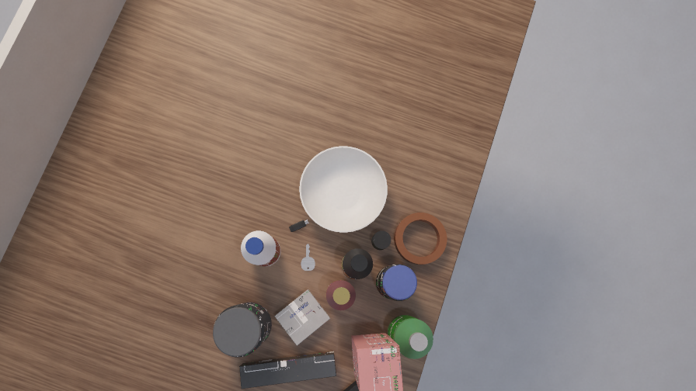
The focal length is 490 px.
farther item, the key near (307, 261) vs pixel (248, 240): The key near (307, 261).
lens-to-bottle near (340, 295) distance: 0.860 metres.
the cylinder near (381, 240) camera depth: 0.978 metres.
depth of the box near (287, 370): 0.928 metres.
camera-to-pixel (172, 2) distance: 1.090 metres.
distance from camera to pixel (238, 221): 1.011 metres.
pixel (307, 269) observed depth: 0.997 metres.
